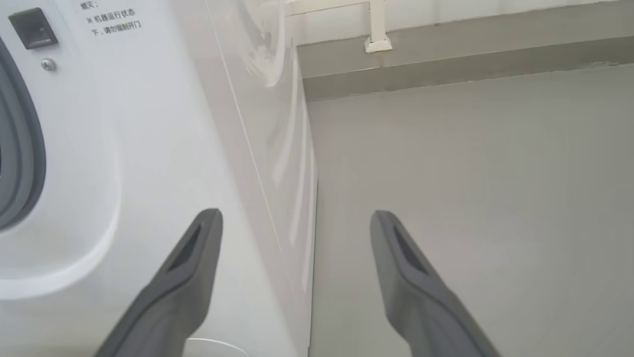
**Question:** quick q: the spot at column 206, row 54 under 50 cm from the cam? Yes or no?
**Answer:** yes

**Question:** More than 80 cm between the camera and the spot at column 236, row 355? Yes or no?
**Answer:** no

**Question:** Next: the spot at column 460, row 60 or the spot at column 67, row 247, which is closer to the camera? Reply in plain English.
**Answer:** Going with the spot at column 67, row 247.

